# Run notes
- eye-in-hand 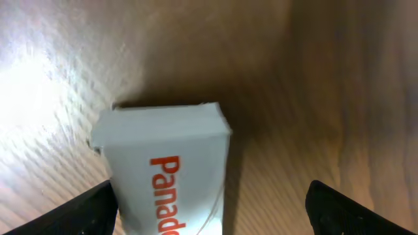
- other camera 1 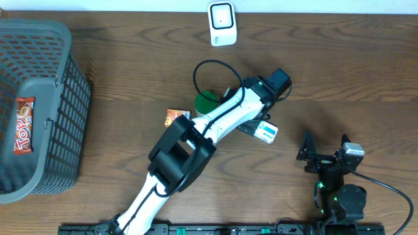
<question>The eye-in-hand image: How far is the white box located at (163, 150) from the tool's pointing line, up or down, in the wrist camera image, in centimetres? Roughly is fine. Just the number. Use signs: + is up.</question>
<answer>3</answer>
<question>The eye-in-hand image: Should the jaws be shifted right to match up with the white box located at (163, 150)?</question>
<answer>no</answer>
